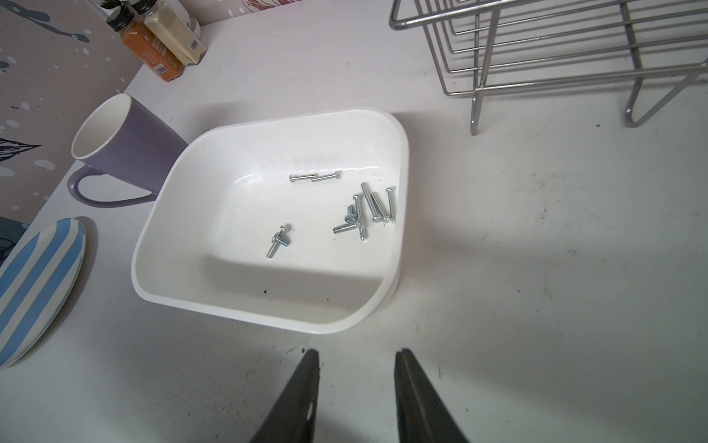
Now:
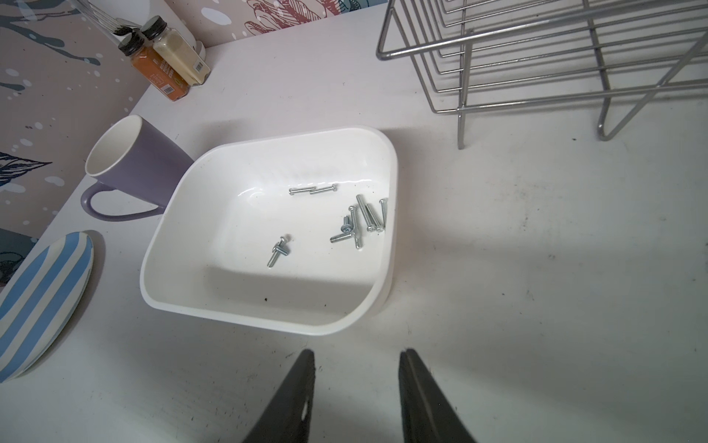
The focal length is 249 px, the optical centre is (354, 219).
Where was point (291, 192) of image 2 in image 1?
[291, 179]
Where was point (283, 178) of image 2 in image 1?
[283, 164]
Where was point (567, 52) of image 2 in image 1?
[592, 30]
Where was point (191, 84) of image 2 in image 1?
[186, 64]
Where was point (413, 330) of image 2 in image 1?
[421, 327]
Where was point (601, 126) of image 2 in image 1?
[629, 111]
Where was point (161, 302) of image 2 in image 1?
[153, 294]
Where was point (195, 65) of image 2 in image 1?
[190, 44]
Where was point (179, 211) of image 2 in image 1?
[173, 198]
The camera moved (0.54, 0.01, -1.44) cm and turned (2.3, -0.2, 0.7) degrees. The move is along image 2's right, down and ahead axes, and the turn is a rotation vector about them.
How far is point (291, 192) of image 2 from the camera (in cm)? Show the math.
In image 1: (291, 179)
Lens distortion: small
With the camera's turn undone = (291, 179) rotated by (-2.3, 0.2, -0.7) degrees = (292, 190)
Shift in y = 190 - 192 = -2 px, too small to triangulate
Depth by eye ≈ 29.7 cm
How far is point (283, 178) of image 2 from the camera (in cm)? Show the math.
In image 1: (283, 164)
Lens distortion: small
With the camera's turn undone = (283, 164) rotated by (-2.3, 0.2, -0.7) degrees = (284, 175)
Shift in y = 175 - 178 = -3 px, too small to triangulate
Depth by eye ≈ 30.5 cm
